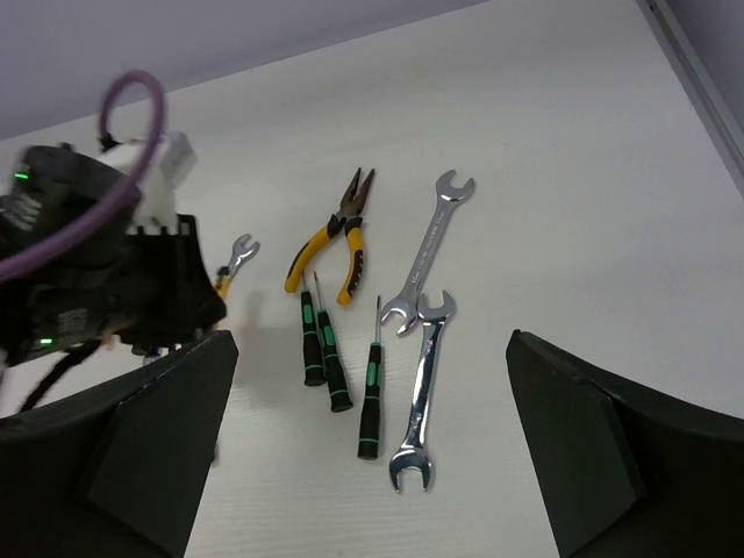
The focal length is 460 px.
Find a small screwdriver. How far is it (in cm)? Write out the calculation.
Location: (370, 412)
Edge pixels: (367, 459), (380, 317)
Size in the image = √((380 − 367)² + (459 − 317)²) = 143 px
True size ≈ 12.3 cm
Distance = focal length × true size / size in the image = 460 × 12.3 / 143 = 39.6 cm
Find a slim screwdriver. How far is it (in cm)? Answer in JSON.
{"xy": [310, 343], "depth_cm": 41.6}
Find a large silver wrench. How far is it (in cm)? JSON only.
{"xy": [450, 197], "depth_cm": 45.8}
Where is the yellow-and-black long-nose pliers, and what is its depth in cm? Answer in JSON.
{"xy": [347, 220], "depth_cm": 47.0}
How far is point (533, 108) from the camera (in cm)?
48.3
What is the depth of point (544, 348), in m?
0.12
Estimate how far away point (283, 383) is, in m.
0.42
